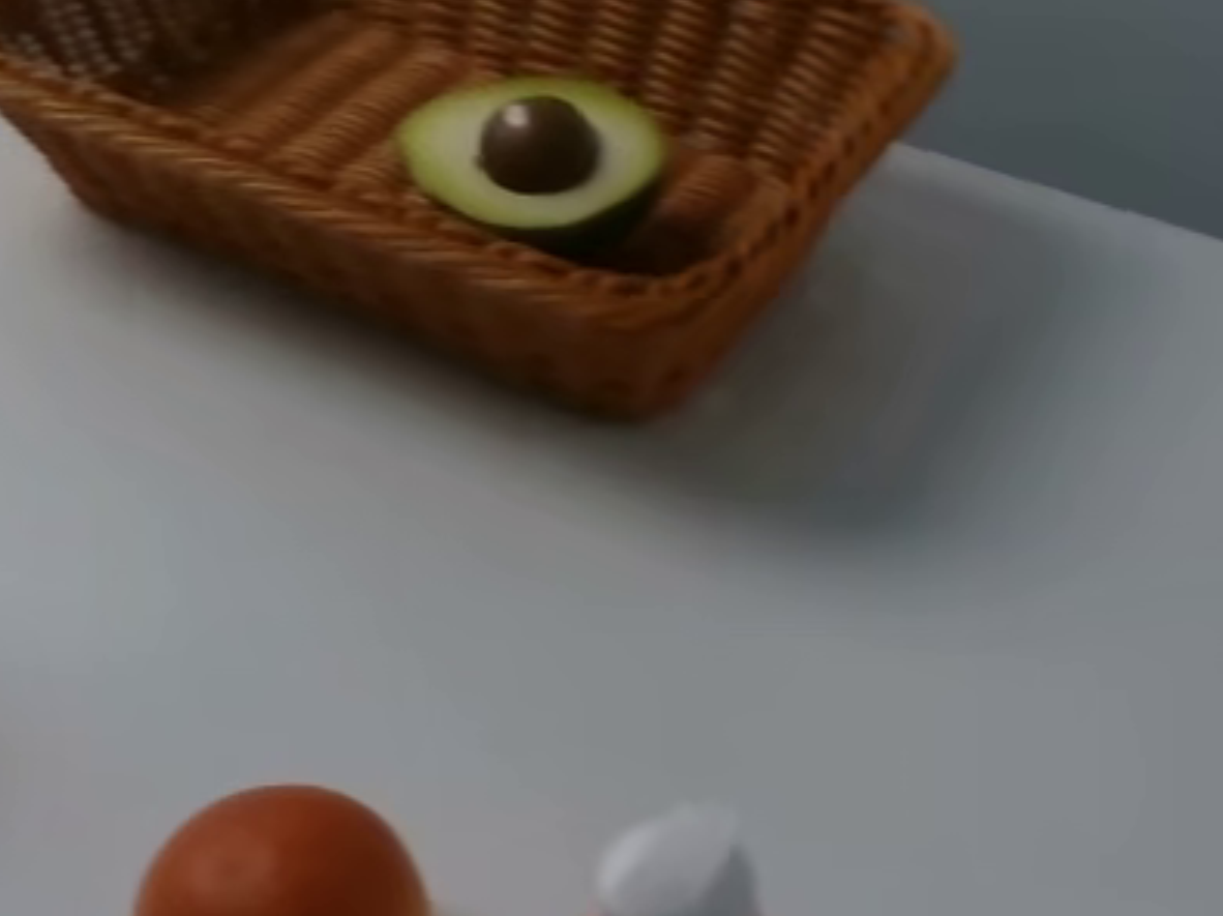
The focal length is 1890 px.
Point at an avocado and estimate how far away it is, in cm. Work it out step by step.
Location: (554, 163)
Opposite edges: (414, 114), (656, 194)
Span in pixels = sqrt((656 - 414)^2 + (194 - 114)^2) = 255 px
True span: about 8.2 cm
Distance from the camera = focal length * true span / span in pixels = 1890 * 8.2 / 255 = 60.8 cm
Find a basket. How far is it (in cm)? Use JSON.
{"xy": [215, 69], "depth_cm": 66.9}
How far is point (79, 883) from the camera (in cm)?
44.7
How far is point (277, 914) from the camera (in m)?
0.38
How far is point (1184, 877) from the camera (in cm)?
45.7
